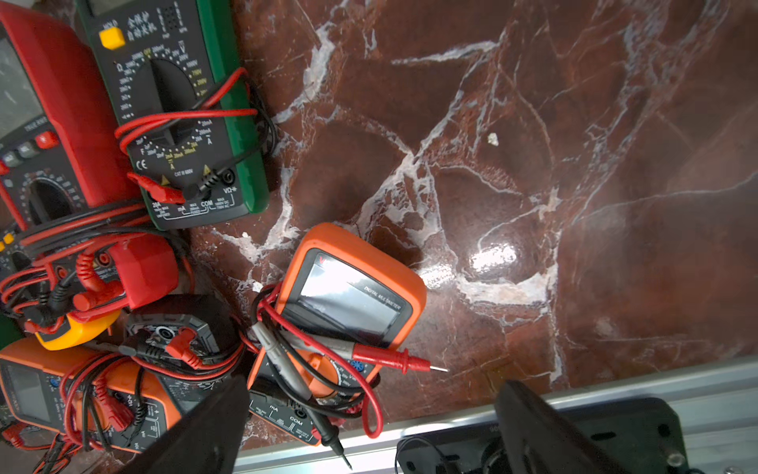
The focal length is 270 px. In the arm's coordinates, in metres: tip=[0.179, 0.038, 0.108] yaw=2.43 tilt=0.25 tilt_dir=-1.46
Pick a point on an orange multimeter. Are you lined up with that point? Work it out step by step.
Orange multimeter: pixel (351, 295)
Spot straight below the gripper: (391, 300)
Error right in the image ≈ -0.023 m
Error up in the image ≈ 0.001 m
Image right, in the arm's axes = (cos(yaw), sin(yaw)) = (cos(2.43), sin(2.43)) = (-0.757, 0.653)
Image up, in the arm's axes = (-sin(yaw), cos(yaw)) = (-0.653, -0.757)
Move = error right · image right + error up · image up = -0.023 · (-0.757, 0.653) + 0.001 · (-0.653, -0.757) = (0.017, -0.016) m
Target = tip + move = (0.179, 0.038) + (0.017, -0.016) = (0.196, 0.022) m
Length of the move = √(0.017² + (-0.016)²) = 0.023 m
Lined up (within 0.02 m)? 0.023 ≥ 0.02, so no
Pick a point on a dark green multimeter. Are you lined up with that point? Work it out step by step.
Dark green multimeter: pixel (164, 45)
Spot straight below the gripper: (391, 300)
Error right in the image ≈ -0.132 m
Error up in the image ≈ 0.128 m
Image right, in the arm's axes = (cos(yaw), sin(yaw)) = (cos(2.43), sin(2.43)) = (-0.757, 0.653)
Image up, in the arm's axes = (-sin(yaw), cos(yaw)) = (-0.653, -0.757)
Move = error right · image right + error up · image up = -0.132 · (-0.757, 0.653) + 0.128 · (-0.653, -0.757) = (0.016, -0.183) m
Target = tip + move = (0.179, 0.038) + (0.016, -0.183) = (0.195, -0.145) m
Length of the move = √(0.016² + (-0.183)²) = 0.184 m
Lined up (within 0.02 m)? 0.184 ≥ 0.02, so no
